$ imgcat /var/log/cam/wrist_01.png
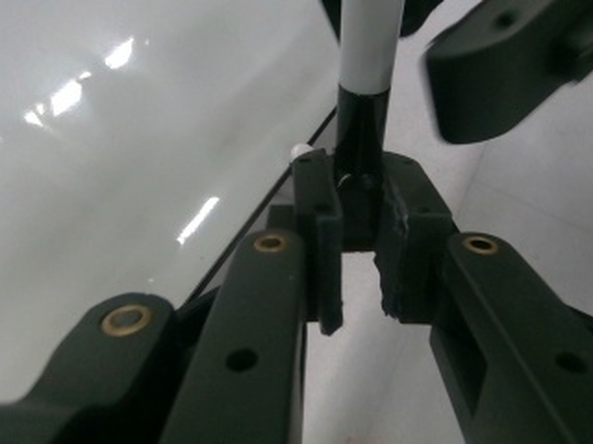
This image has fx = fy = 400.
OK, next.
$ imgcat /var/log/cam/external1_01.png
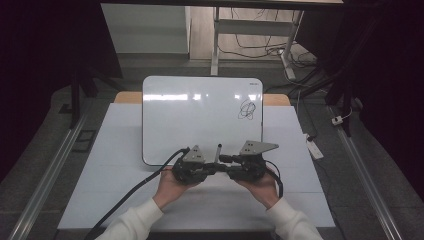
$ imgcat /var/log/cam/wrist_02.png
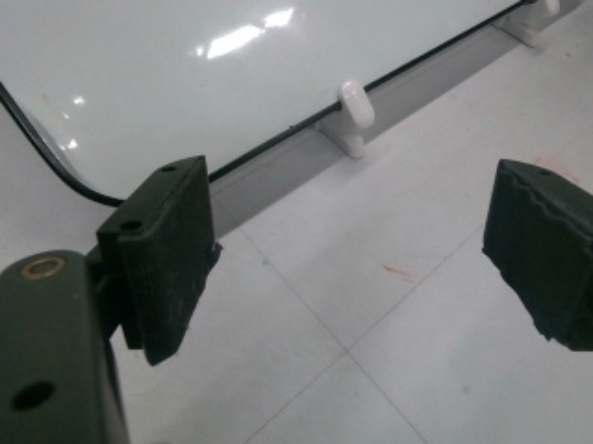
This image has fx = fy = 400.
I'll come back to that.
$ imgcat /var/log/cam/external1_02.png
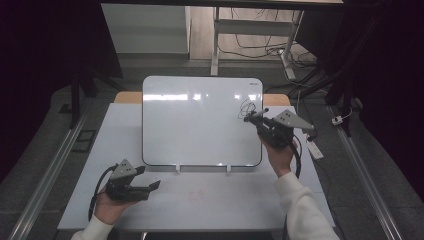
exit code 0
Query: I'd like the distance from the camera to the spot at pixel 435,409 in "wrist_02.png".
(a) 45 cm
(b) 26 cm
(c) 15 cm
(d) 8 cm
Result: c
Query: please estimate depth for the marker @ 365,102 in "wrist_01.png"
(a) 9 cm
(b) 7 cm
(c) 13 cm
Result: a
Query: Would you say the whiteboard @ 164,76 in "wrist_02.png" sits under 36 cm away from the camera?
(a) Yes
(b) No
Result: a
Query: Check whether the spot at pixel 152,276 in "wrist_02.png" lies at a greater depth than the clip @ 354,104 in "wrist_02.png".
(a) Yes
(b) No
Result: b
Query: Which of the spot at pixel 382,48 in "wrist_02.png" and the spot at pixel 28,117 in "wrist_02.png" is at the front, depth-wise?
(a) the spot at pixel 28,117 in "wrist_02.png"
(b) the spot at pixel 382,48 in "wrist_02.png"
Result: a
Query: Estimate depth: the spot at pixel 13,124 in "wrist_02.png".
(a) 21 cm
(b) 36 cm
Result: a
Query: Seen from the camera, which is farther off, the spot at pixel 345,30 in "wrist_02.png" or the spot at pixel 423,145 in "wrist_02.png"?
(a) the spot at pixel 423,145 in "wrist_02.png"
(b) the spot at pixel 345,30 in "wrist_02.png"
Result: a
